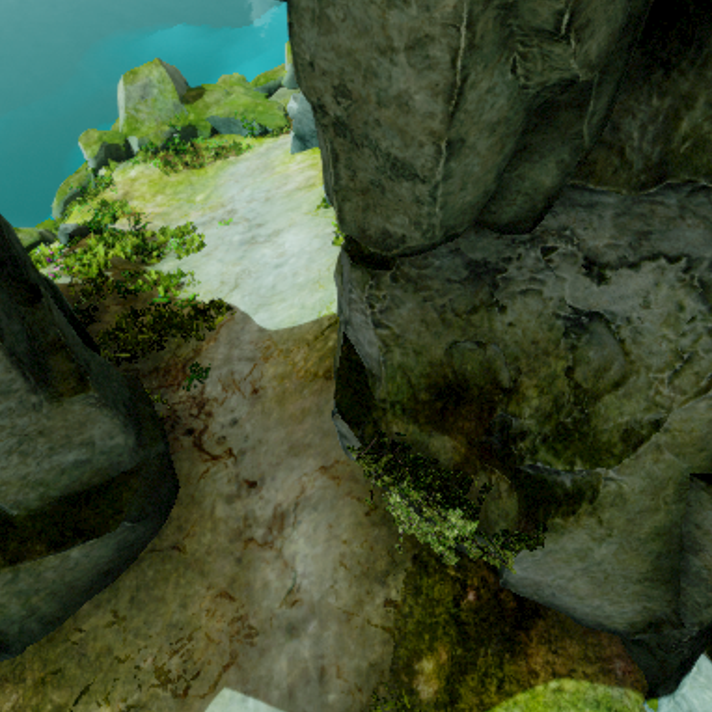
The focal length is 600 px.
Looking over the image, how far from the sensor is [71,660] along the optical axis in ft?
33.2

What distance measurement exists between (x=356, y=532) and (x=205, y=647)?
3.49 metres

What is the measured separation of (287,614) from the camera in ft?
32.4

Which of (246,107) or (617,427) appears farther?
(246,107)

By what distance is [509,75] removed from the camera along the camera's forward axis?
3631mm

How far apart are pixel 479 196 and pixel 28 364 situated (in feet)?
23.0

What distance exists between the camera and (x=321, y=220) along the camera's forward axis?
14.6 metres

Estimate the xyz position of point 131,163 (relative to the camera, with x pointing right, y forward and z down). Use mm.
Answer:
(-8883, 23059, -7681)

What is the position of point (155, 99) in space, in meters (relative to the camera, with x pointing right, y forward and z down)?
(-8.16, 23.60, -10.49)

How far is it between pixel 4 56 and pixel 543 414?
69996mm

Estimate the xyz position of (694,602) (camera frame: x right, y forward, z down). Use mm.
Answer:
(3834, 6990, 2774)

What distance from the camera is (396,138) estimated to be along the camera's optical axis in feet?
13.3

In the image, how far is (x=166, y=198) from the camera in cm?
2057

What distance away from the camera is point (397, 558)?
8.72 meters

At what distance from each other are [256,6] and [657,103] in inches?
2558

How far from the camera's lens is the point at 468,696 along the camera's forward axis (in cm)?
848

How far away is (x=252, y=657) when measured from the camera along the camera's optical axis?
32.6 feet

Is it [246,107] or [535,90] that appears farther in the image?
[246,107]

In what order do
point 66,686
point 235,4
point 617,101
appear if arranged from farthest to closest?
point 235,4 > point 66,686 > point 617,101

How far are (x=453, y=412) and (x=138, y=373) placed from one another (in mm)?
8301

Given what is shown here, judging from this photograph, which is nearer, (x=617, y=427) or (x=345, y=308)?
(x=617, y=427)

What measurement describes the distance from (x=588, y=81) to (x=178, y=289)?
39.8 ft

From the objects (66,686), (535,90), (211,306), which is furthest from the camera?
(211,306)
